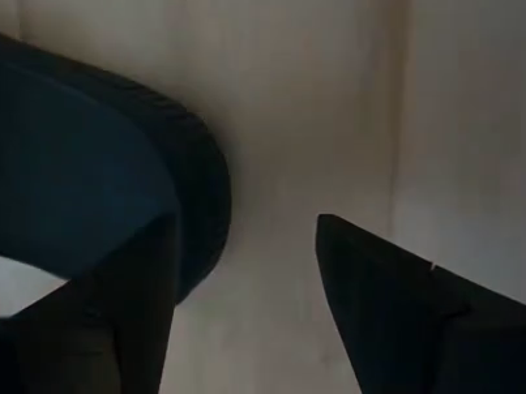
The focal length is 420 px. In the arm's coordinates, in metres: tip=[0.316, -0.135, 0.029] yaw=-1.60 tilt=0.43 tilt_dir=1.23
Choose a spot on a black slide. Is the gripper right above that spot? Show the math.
Black slide: at (12, 151)
Where the gripper would land: (288, 194)
Error right in the image ≈ -0.096 m
Error up in the image ≈ 0.013 m
Image right, in the arm's axes = (cos(yaw), sin(yaw)) = (cos(-1.60), sin(-1.60)) = (-0.029, -1.000)
Image up, in the arm's axes = (-sin(yaw), cos(yaw)) = (1.000, -0.029)
Move = error right × image right + error up × image up = -0.096 × (-0.029, -1.000) + 0.013 × (1.000, -0.029) = (0.016, 0.096) m
New position = tip + move = (0.316, -0.135) + (0.016, 0.096) = (0.332, -0.039) m
Length of the move = √(0.016² + 0.096²) = 0.097 m
Lined up (within 0.02 m)? 0.097 ≥ 0.02, so no
